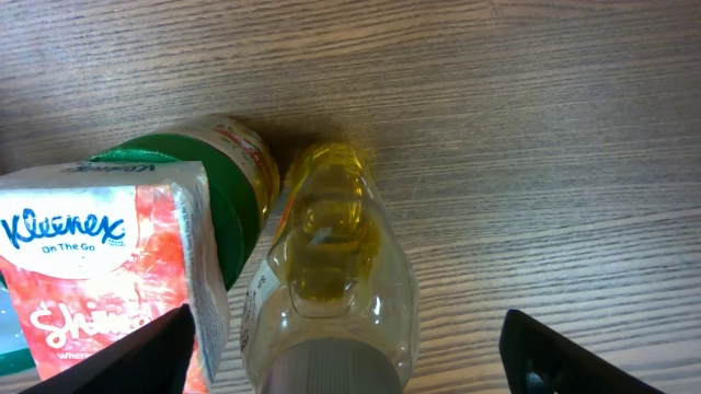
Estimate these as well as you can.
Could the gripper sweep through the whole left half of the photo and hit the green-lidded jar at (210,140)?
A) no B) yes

B

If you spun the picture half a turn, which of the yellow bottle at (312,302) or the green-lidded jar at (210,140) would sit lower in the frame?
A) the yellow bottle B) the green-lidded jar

B

